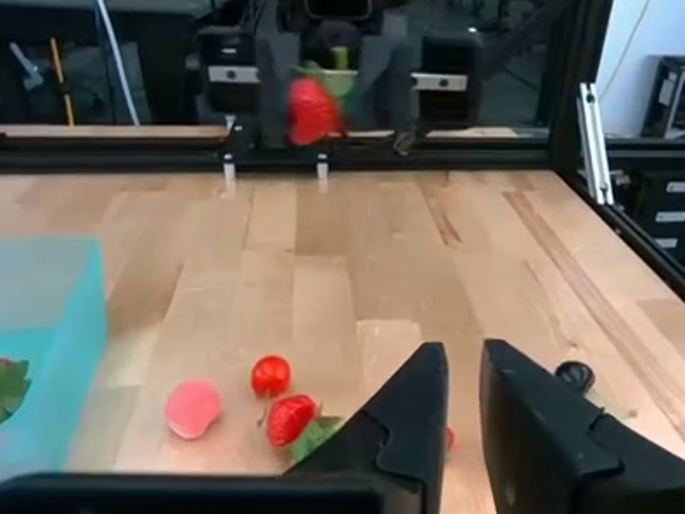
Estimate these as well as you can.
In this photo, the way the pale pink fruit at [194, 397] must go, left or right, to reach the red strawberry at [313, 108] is right.
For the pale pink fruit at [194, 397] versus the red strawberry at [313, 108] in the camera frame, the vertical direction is down.
